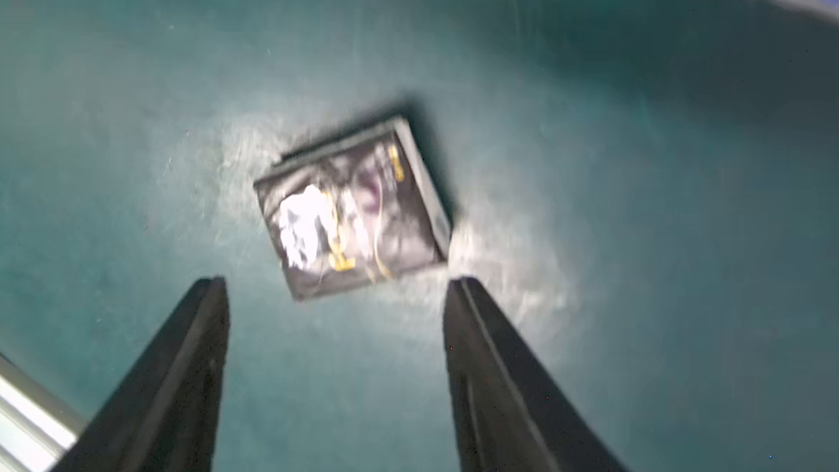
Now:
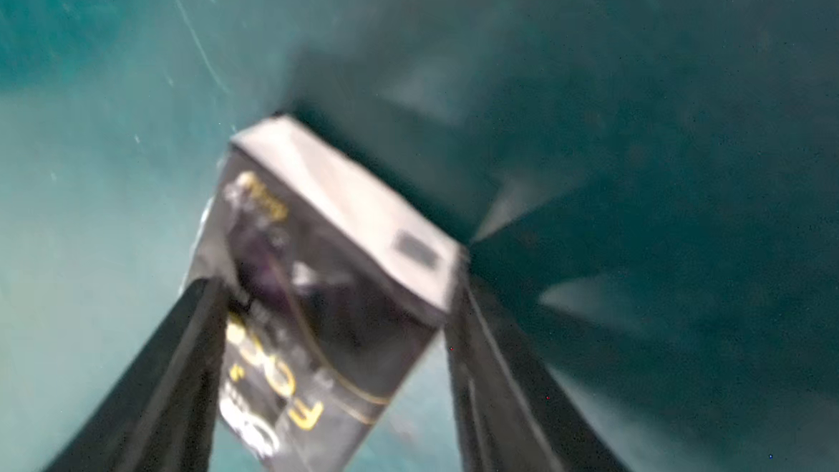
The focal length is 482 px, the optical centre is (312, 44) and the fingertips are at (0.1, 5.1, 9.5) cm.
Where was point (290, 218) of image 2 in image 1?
[404, 182]
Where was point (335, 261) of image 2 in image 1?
[414, 213]
